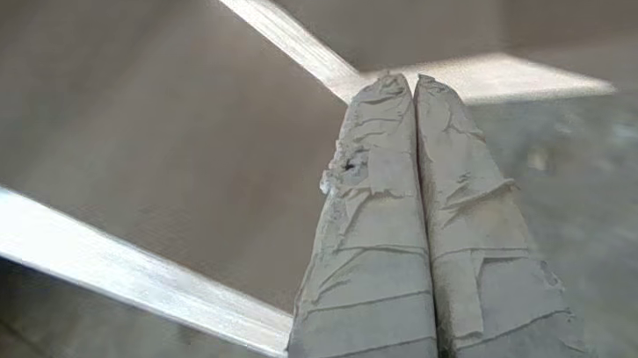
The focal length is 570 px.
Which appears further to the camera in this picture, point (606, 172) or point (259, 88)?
point (606, 172)

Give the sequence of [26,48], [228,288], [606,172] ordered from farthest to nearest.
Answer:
[606,172], [228,288], [26,48]

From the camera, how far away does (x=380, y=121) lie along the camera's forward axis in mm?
102

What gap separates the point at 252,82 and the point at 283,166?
1.16 inches

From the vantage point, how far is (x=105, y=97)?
15.3 centimetres

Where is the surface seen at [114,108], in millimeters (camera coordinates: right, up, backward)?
(-54, 19, -154)

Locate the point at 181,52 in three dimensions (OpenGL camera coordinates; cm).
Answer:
(-4.0, 3.7, -16.5)

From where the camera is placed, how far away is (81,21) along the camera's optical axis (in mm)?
148

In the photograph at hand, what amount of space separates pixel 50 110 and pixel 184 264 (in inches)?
2.18

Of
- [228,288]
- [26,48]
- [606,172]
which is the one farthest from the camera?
[606,172]

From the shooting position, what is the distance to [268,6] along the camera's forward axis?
0.170 meters

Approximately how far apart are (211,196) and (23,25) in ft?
0.220

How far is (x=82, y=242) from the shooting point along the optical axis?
15.4 cm

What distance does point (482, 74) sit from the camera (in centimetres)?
14.7

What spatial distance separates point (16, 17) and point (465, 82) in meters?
0.115

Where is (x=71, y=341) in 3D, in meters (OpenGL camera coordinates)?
(-0.215, -0.141, -0.524)

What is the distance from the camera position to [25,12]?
0.460 feet

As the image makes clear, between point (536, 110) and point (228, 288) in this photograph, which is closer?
point (228, 288)

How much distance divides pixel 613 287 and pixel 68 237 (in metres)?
0.192

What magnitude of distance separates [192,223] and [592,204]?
169 millimetres

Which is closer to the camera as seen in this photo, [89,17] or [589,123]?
[89,17]

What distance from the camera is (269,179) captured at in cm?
18.5

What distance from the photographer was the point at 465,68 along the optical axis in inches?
5.83
